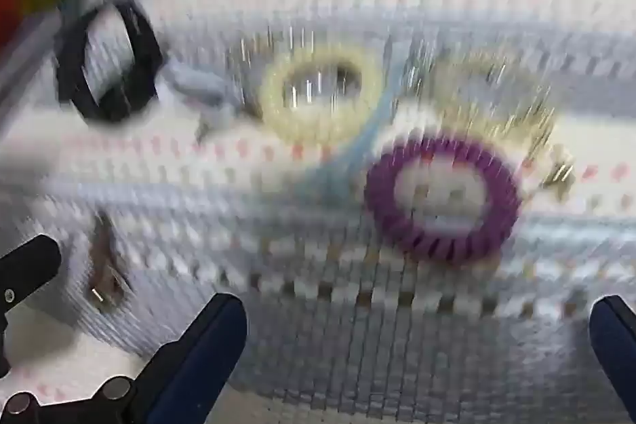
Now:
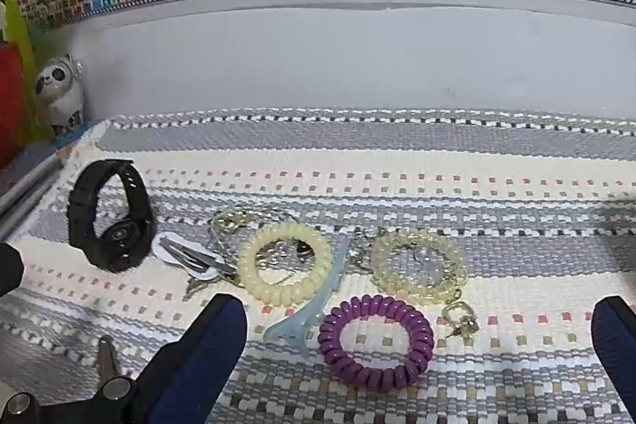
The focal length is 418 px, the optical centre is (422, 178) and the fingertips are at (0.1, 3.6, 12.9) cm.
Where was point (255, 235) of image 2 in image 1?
[285, 58]
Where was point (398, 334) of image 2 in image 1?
[471, 187]
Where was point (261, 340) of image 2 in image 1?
[289, 196]
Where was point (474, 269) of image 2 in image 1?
[564, 104]
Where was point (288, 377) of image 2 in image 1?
[324, 244]
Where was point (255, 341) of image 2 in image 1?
[281, 197]
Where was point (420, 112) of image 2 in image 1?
out of view
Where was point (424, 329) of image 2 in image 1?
[505, 182]
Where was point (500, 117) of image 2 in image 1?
out of view
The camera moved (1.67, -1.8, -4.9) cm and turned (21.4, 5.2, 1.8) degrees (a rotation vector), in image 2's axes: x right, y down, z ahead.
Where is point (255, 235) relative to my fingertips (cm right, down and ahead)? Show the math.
Same point in image 1: (285, 58)
Lens distortion: too large to triangulate
Estimated depth ≈ 22.4 cm
Right of the camera ≈ -9.5 cm
Down from the camera ≈ 3.2 cm
Offset = (right, down, depth) − fingertips = (-9.5, 3.2, 22.4) − (0.1, 3.6, 12.9) = (-9.6, -0.4, 9.5) cm
Between the fingers? no
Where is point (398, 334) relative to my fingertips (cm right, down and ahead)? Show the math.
Same point in image 1: (471, 187)
Lens distortion: small
Corrected for the turn = (471, 187) rotated by (-21.4, -5.2, -1.8) degrees = (438, 351)
Parallax in x = 438 − 398 = 40 px
Pixels from centre = 438 − 422 = 16 px
Depth = (focal length × move right − pixels from centre × move ahead) ÷ parallax = (418 × 1.67 − 16 × (-4.9)) ÷ 40 = (698.06 − (-78.4)) ÷ 40 = 776.46 ÷ 40 = 19.4 cm
Right of the camera ≈ -1.2 cm
Down from the camera ≈ 7.6 cm
Offset = (right, down, depth) − fingertips = (-1.2, 7.6, 19.4) − (0.1, 3.6, 12.9) = (-1.3, 4.0, 6.5) cm
Between the fingers? no
